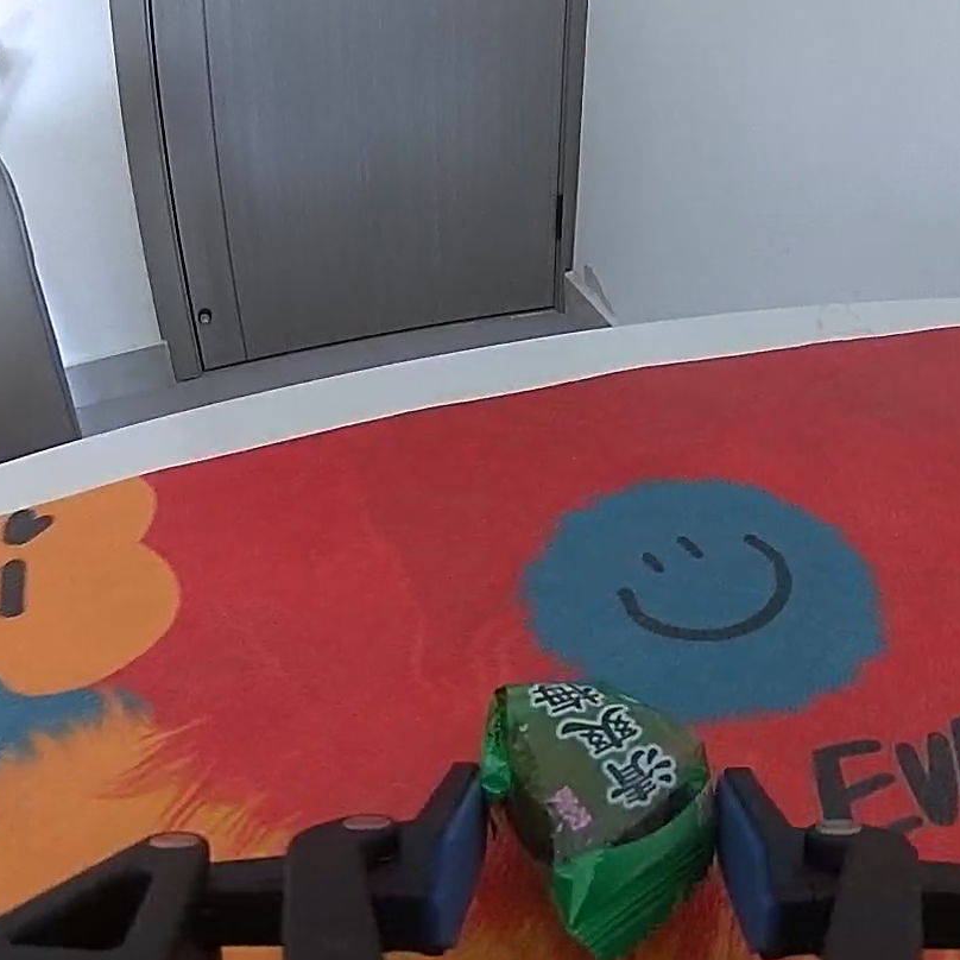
Measured across, the dark green snack packet @ (598,781) comes to 3.3 cm.
